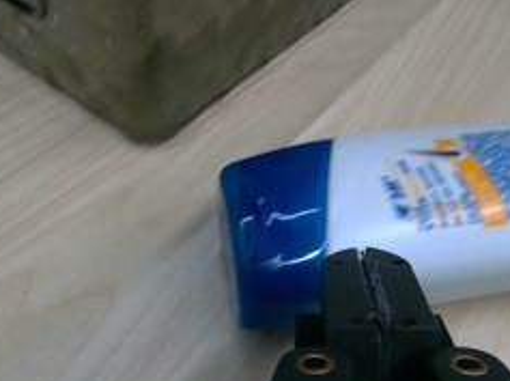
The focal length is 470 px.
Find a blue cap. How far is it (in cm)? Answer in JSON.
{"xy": [280, 233], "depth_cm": 11.4}
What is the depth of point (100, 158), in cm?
15.5
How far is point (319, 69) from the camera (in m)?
0.198
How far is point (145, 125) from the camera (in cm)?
15.4
